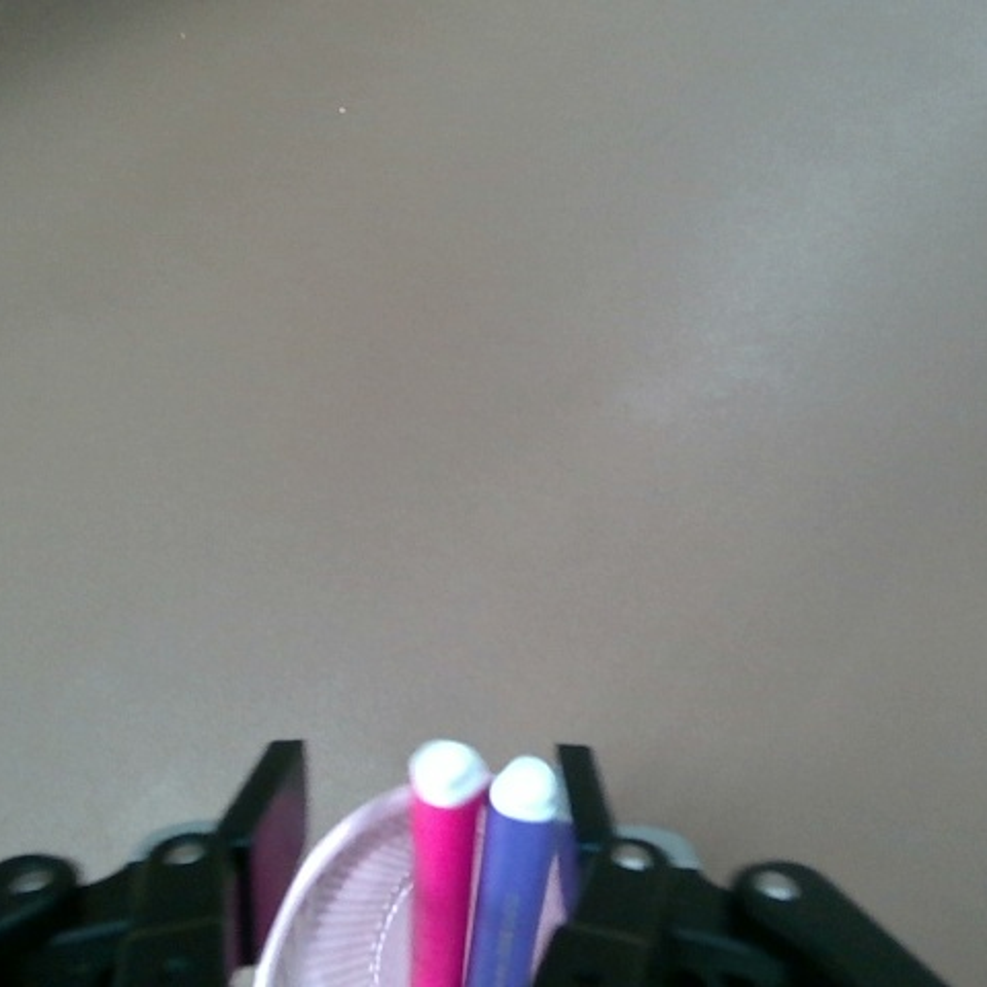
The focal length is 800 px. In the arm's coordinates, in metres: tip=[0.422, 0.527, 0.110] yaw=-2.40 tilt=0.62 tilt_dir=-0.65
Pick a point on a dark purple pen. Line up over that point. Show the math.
Dark purple pen: pixel (517, 872)
Spot straight below the gripper: (433, 786)
Gap right in the image ≈ 0.017 m
Gap up in the image ≈ -0.017 m
Image right, in the arm's axes = (cos(yaw), sin(yaw)) = (cos(-2.40), sin(-2.40)) = (-0.737, -0.675)
Image up, in the arm's axes = (-sin(yaw), cos(yaw)) = (0.675, -0.737)
Move = gap right · image right + gap up · image up = 0.017 · (-0.737, -0.675) + (-0.017) · (0.675, -0.737) = (-0.024, 0.001) m
New position = tip + move = (0.422, 0.527) + (-0.024, 0.001) = (0.398, 0.528) m
Length of the move = √((-0.024)² + 0.001²) = 0.024 m
Lined up before moving (within 0.02 m)? 0.024 ≥ 0.02, so no
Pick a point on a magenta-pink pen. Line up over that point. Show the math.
Magenta-pink pen: pixel (449, 864)
Spot straight below the gripper: (433, 786)
Gap right in the image ≈ 0.003 m
Gap up in the image ≈ -0.015 m
Image right, in the arm's axes = (cos(yaw), sin(yaw)) = (cos(-2.40), sin(-2.40)) = (-0.737, -0.675)
Image up, in the arm's axes = (-sin(yaw), cos(yaw)) = (0.675, -0.737)
Move = gap right · image right + gap up · image up = 0.003 · (-0.737, -0.675) + (-0.015) · (0.675, -0.737) = (-0.012, 0.009) m
New position = tip + move = (0.422, 0.527) + (-0.012, 0.009) = (0.410, 0.536) m
Length of the move = √((-0.012)² + 0.009²) = 0.015 m
Lined up before moving (within 0.02 m)? 0.015 < 0.02, so yes
